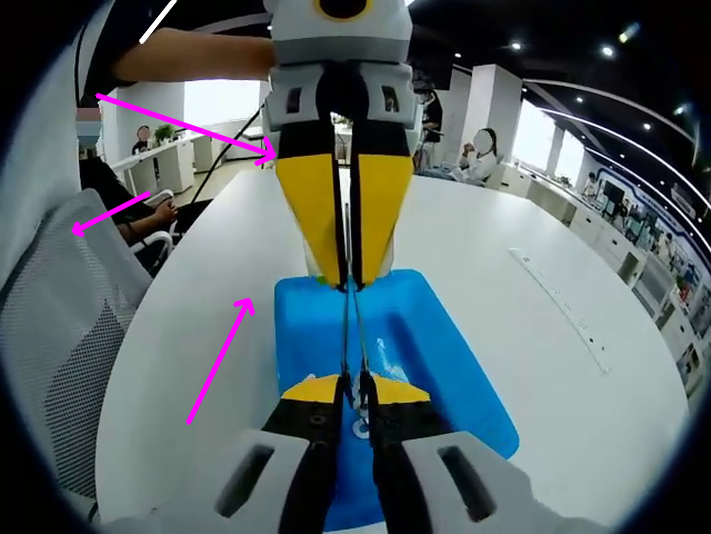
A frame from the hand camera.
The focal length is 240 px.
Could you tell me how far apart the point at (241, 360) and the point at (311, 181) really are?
The point at (241, 360) and the point at (311, 181) sit about 0.159 m from each other.
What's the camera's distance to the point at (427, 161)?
The point at (427, 161) sits 2.089 m from the camera.
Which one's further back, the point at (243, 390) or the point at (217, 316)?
Between the point at (217, 316) and the point at (243, 390), the one that lies farther from the camera is the point at (217, 316).
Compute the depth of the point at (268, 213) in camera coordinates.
The scene depth at the point at (268, 213) is 0.380 m.
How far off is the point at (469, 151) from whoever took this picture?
The camera sees the point at (469, 151) at a depth of 1.880 m.
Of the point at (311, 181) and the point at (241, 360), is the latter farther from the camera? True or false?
true
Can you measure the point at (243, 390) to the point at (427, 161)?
The actual distance between the point at (243, 390) and the point at (427, 161) is close to 2.408 m.
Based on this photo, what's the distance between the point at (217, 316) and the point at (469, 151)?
The actual distance between the point at (217, 316) and the point at (469, 151) is close to 2.407 m.
